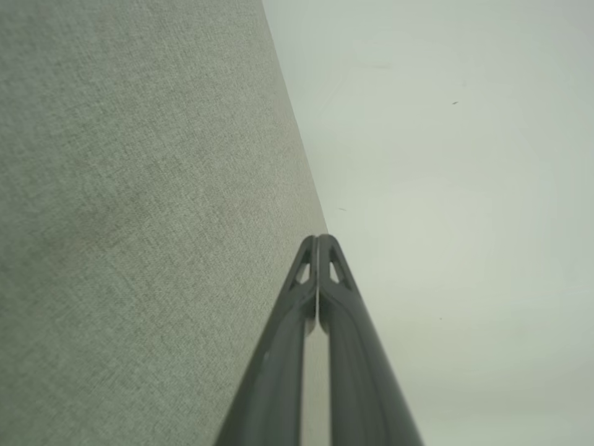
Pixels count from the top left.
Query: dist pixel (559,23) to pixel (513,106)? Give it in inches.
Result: 4.4 inches.
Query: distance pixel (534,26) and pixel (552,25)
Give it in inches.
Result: 0.9 inches.
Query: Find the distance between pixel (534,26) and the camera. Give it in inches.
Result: 14.4 inches.
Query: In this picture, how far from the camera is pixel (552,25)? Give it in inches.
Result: 14.3 inches.
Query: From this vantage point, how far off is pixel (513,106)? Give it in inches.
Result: 16.1 inches.
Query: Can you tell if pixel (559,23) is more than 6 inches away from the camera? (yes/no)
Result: Yes.
